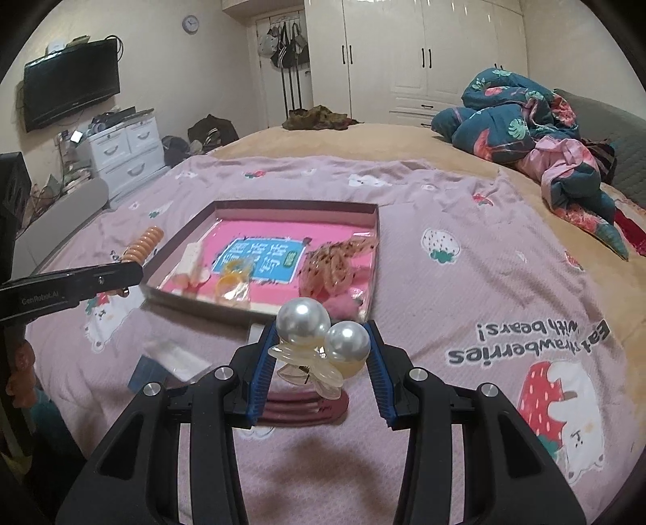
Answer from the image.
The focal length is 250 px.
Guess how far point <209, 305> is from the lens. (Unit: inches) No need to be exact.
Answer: 9 inches
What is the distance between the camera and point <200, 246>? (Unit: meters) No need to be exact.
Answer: 0.32 meters
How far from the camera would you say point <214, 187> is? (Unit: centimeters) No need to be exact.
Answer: 56 centimeters
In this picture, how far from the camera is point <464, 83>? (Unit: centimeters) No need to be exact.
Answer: 166 centimeters
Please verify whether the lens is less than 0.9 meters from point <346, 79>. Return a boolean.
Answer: false
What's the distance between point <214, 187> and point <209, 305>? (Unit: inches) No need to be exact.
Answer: 17 inches
